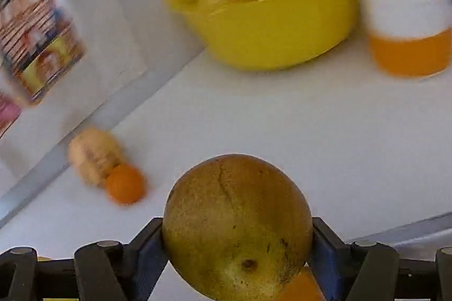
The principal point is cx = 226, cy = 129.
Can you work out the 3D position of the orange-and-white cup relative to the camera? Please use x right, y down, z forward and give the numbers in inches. (5.1, -3.7, 10.7)
